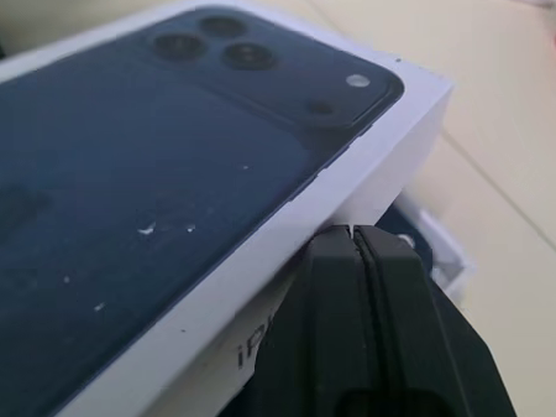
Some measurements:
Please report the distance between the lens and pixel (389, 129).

approximately 11.7 cm

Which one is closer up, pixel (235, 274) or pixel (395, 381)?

pixel (395, 381)

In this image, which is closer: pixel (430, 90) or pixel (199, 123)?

pixel (199, 123)

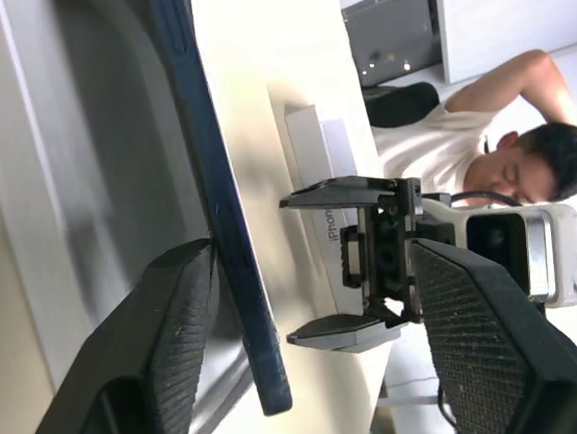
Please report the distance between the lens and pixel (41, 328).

approximately 11.0 cm

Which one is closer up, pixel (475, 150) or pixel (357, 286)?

pixel (357, 286)

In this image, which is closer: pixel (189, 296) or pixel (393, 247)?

pixel (189, 296)

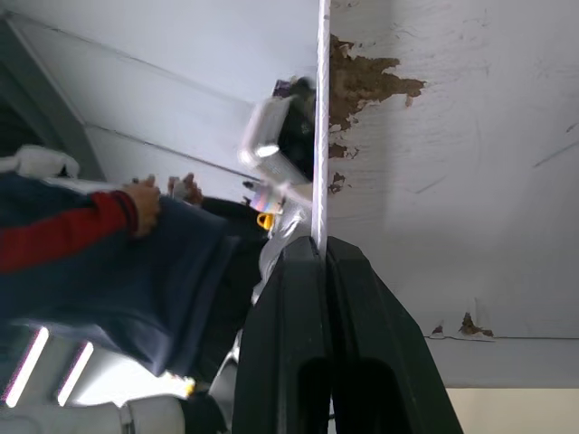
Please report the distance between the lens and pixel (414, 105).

approximately 11.4 cm

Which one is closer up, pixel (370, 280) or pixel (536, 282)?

pixel (370, 280)

